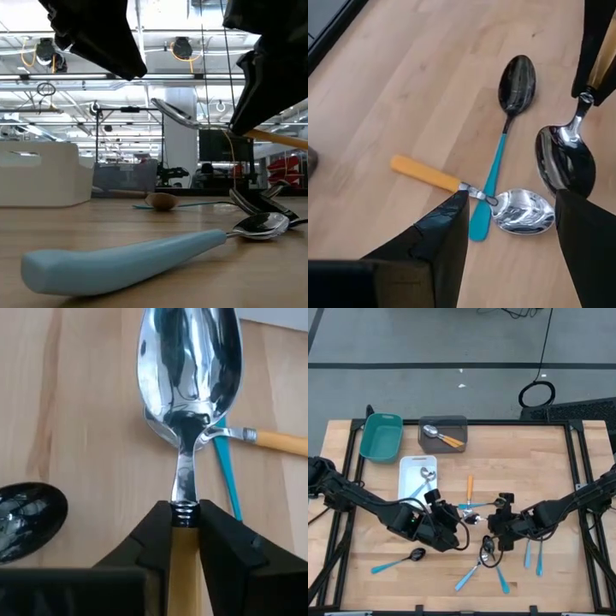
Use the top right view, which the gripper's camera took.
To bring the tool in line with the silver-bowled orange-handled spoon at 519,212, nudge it right.
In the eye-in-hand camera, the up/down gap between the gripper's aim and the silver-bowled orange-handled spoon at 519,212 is 6.9 cm down.
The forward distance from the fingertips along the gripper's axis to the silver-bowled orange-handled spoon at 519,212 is 10.8 cm.
